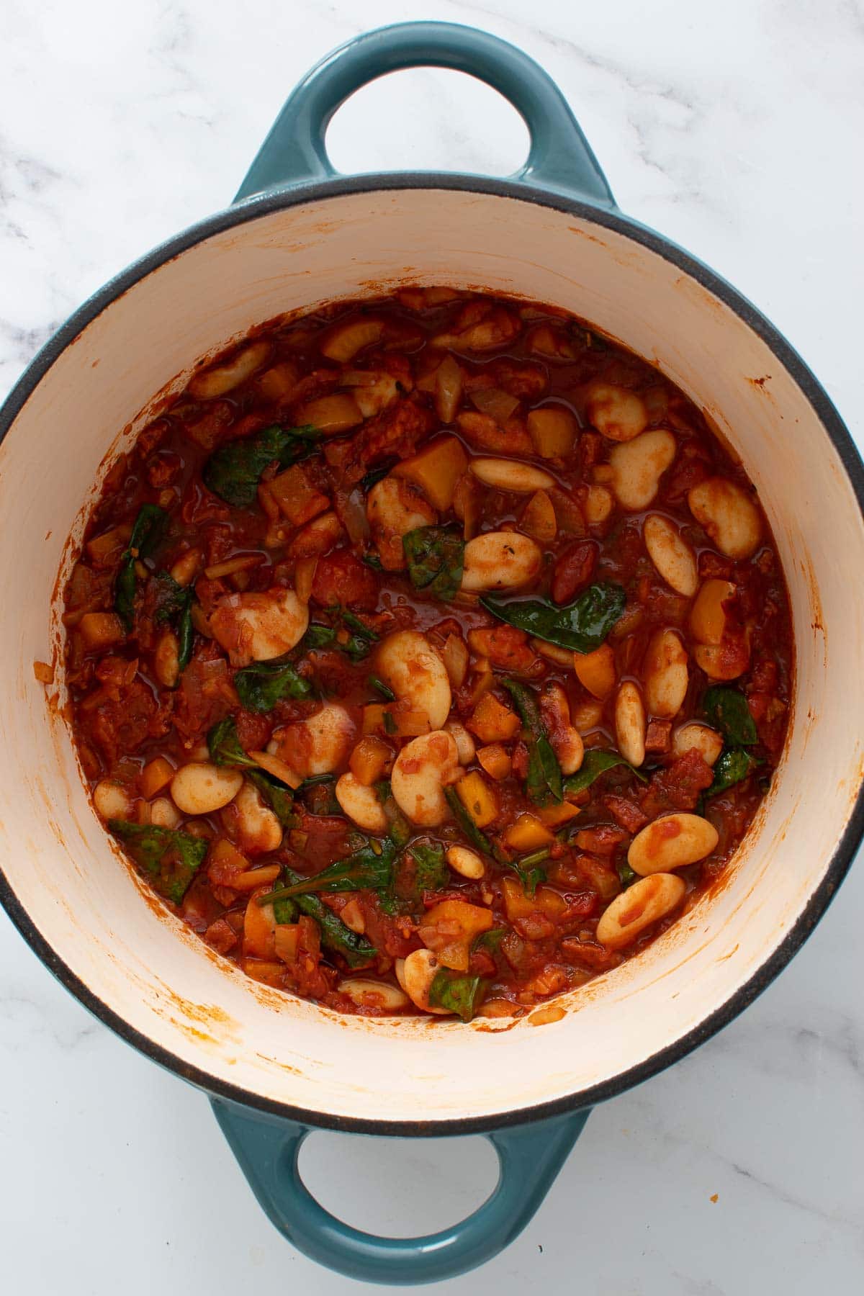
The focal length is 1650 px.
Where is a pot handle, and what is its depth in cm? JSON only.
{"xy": [429, 51], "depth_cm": 42.4}
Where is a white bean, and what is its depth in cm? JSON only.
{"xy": [415, 674], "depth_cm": 49.7}
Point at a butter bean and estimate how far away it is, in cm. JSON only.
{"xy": [671, 844], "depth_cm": 49.5}
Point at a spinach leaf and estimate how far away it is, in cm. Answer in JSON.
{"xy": [567, 618], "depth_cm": 50.0}
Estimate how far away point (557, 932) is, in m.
0.50
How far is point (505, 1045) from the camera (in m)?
0.49
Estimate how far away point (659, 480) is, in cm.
49.4
